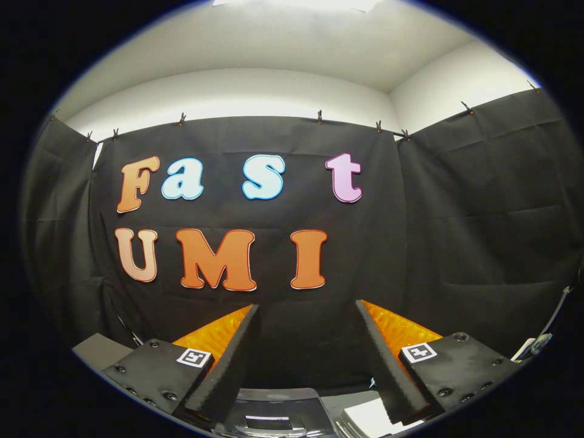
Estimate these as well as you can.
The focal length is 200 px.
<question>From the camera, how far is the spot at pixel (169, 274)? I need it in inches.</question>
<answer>It's 30.8 inches away.</answer>
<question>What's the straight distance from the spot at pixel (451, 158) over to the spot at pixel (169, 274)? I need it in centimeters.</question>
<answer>Roughly 158.8 centimeters in a straight line.</answer>
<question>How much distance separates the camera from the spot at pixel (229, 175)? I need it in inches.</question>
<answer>About 35.0 inches.</answer>
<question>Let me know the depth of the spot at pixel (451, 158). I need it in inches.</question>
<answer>Around 28.3 inches.</answer>
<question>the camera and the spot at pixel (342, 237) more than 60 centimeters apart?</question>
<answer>yes</answer>
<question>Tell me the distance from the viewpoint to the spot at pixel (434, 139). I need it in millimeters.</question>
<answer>It's 820 millimeters away.</answer>
